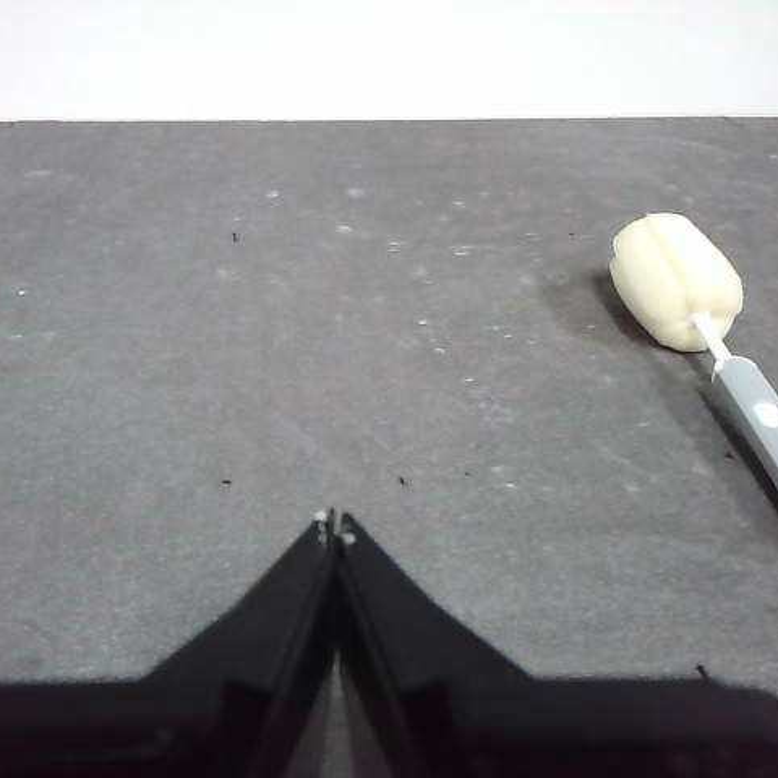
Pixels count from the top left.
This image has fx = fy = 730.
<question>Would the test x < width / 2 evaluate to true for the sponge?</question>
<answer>no</answer>
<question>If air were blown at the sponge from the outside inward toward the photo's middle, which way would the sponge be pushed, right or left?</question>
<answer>left</answer>
